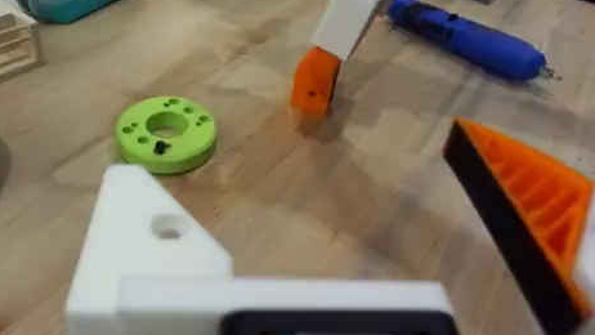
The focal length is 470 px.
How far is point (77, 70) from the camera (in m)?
0.51
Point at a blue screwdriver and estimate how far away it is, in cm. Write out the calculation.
Location: (487, 47)
Opposite edges: (464, 58), (477, 23)
Size in the image = √((477 - 464)² + (58 - 23)²) = 37 px
Physical size ≈ 4.4 cm
Distance from the camera = focal length · physical size / size in the image = 470 · 4.4 / 37 = 55.9 cm
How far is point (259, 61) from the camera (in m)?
0.55
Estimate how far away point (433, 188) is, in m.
0.41
